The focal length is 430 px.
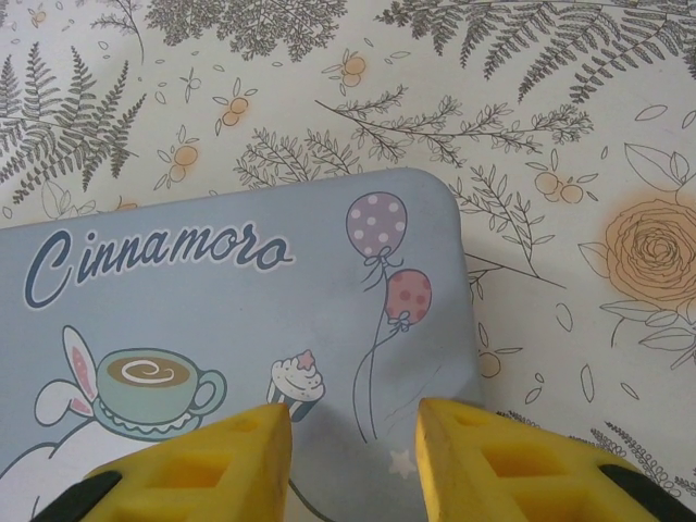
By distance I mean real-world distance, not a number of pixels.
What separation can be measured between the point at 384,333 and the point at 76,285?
0.091m

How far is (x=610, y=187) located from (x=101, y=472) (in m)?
0.186

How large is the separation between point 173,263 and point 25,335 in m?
0.049

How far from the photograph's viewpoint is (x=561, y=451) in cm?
6.6

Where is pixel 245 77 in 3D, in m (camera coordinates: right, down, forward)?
(-0.055, -0.095, 0.218)

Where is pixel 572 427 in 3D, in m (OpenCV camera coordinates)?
(0.080, 0.060, 0.152)

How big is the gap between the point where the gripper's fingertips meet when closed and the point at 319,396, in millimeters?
14

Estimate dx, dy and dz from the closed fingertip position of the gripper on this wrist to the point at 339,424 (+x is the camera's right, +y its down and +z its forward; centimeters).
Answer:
(-0.4, 0.3, 0.7)

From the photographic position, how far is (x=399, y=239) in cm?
10.9

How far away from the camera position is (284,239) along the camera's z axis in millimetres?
114

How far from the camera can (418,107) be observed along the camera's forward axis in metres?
0.193

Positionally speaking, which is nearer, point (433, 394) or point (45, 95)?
point (433, 394)

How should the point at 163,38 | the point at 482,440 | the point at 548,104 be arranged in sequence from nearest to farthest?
the point at 482,440
the point at 548,104
the point at 163,38

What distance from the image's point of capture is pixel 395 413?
99 mm

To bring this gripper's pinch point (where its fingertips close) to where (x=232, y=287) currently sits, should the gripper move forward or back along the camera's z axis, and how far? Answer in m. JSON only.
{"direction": "forward", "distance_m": 0.021}

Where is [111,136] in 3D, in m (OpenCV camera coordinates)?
(-0.130, -0.067, 0.228)

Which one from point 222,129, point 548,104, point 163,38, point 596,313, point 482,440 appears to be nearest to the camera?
point 482,440

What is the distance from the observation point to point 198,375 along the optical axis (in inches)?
4.35

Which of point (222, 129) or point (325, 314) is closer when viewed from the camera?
point (325, 314)

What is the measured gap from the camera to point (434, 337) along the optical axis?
103 mm

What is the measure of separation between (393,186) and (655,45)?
15.1cm

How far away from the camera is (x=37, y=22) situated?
0.861ft

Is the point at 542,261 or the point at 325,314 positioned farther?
the point at 542,261

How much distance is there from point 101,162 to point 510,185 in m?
0.208

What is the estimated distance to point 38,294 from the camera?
0.124 meters

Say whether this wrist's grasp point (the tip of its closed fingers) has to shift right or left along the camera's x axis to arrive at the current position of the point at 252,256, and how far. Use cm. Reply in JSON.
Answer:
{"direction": "left", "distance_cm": 2.8}

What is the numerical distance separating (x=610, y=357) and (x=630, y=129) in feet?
0.302
